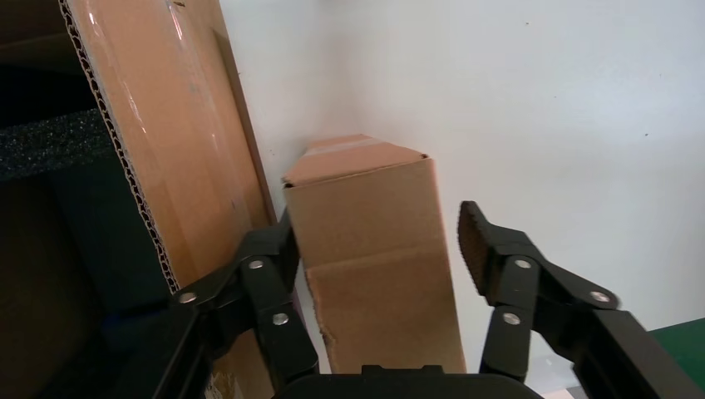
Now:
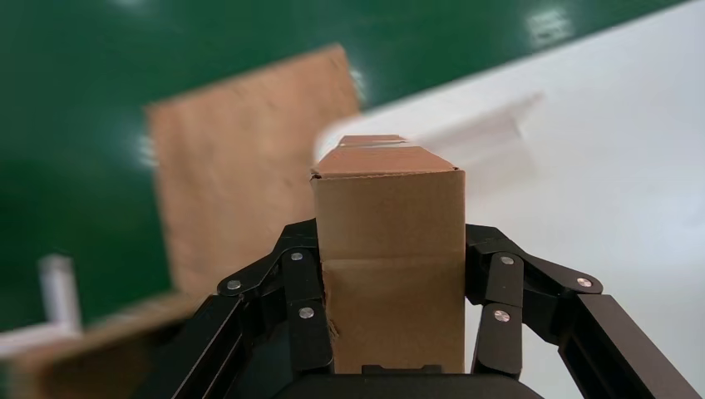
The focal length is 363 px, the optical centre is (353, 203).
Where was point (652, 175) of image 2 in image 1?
out of view
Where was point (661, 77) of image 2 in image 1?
out of view
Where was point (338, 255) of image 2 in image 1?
moved
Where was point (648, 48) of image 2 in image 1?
out of view
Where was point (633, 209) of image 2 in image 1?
[631, 26]
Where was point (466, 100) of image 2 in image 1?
out of view
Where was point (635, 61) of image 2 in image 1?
out of view
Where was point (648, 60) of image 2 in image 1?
out of view
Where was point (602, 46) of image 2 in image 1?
out of view
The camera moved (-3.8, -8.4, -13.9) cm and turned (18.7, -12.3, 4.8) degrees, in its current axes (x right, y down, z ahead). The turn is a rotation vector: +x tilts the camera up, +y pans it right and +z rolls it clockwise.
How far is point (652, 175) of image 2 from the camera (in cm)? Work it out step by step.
In image 1: out of view, so can't triangulate
Depth ≈ 43.4 cm
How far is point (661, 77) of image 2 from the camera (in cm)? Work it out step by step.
In image 1: out of view, so can't triangulate
Depth ≈ 44.1 cm
